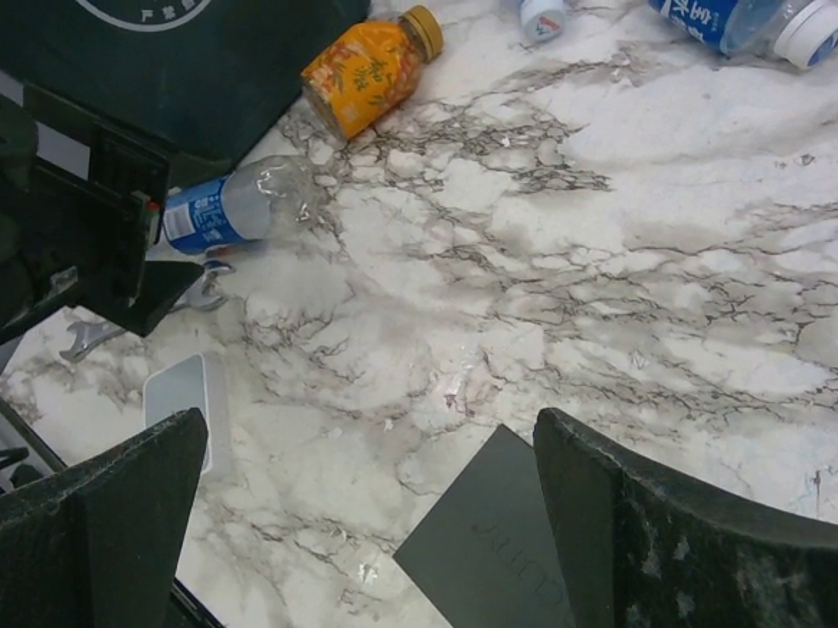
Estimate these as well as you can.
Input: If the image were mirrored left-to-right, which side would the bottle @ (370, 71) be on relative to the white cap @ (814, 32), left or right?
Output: Right.
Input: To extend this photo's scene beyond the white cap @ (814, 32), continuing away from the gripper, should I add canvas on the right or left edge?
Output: Right.
